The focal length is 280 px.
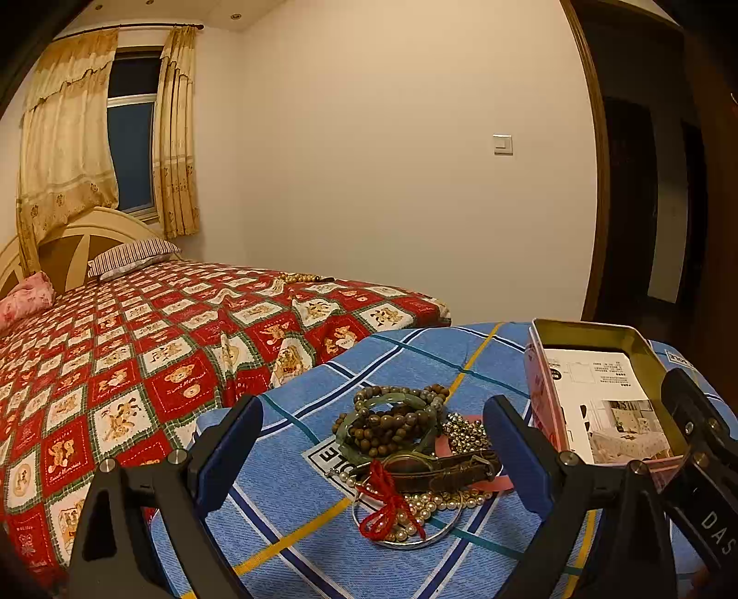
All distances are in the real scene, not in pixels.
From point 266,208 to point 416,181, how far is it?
117.4 centimetres

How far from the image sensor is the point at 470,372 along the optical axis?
0.916 feet

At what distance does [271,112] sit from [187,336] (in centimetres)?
193.8

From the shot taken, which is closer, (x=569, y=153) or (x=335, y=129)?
(x=569, y=153)

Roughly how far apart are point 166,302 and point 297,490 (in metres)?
0.685

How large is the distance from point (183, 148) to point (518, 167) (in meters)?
2.174

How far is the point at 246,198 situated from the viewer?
6.473ft

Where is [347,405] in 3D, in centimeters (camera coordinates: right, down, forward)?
(-2.2, 7.7, 24.1)

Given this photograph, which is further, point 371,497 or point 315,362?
point 315,362

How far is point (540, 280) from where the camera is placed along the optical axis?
114.8 centimetres

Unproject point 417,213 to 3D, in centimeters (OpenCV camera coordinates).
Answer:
(22.7, -52.9, 135.3)

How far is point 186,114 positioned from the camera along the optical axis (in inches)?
54.04

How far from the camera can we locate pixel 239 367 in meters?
0.301

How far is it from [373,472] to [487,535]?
85 millimetres

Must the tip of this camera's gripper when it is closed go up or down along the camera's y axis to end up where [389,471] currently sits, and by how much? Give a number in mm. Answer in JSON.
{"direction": "down", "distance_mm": 61}

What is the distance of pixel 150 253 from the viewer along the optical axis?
1.263 metres

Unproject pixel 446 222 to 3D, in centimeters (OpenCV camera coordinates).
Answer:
(35.9, -46.5, 129.4)

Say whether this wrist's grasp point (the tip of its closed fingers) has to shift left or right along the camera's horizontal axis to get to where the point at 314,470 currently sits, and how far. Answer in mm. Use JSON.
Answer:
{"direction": "left", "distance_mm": 40}

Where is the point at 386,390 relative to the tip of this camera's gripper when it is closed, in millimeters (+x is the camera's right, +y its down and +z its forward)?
(11, 24, 92)

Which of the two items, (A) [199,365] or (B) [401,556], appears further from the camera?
(A) [199,365]

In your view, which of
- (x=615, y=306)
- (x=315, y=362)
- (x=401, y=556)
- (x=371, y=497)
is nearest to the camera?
(x=401, y=556)

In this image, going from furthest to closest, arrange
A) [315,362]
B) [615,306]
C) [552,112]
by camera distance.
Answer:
[615,306] > [552,112] > [315,362]

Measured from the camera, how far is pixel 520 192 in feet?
3.440

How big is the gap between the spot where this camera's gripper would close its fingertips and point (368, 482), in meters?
0.079

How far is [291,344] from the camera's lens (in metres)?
0.347

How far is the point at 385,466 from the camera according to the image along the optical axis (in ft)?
0.531

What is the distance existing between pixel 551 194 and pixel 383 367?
3.905ft
